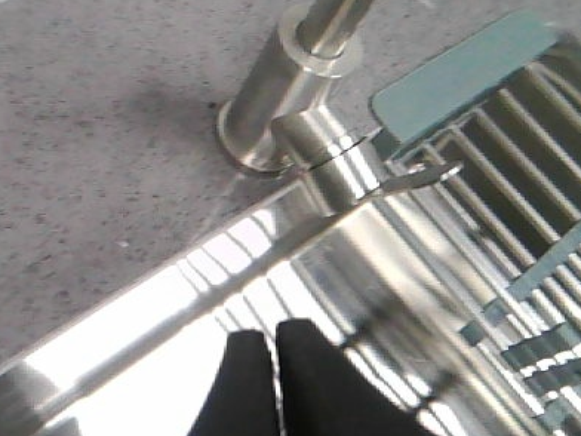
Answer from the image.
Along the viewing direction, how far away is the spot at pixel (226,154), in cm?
40.9
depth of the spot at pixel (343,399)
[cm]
8.6
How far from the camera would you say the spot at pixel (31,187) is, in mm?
354
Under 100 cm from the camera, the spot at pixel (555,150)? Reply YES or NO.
YES
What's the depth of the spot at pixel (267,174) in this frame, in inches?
16.3
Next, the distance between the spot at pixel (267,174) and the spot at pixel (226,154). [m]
0.026
